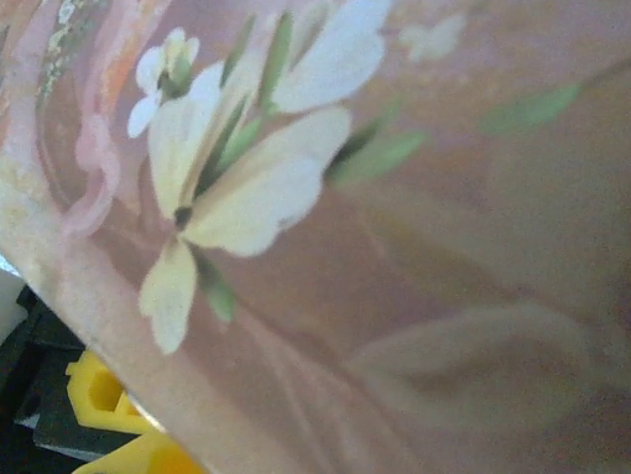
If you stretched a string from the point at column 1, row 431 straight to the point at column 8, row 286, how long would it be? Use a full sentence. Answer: The vector from the point at column 1, row 431 to the point at column 8, row 286 has a length of 3.9 centimetres.
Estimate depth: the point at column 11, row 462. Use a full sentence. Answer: The photo places the point at column 11, row 462 at a depth of 12.9 centimetres.
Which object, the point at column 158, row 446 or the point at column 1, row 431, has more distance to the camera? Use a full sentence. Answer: Between the point at column 158, row 446 and the point at column 1, row 431, the more distant from the lens is the point at column 1, row 431.
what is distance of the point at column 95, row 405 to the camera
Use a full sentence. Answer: Judging by eye, the point at column 95, row 405 is 12.2 centimetres from the camera.
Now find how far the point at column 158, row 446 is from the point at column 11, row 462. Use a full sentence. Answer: Between the point at column 11, row 462 and the point at column 158, row 446, the distance is 8.8 centimetres.
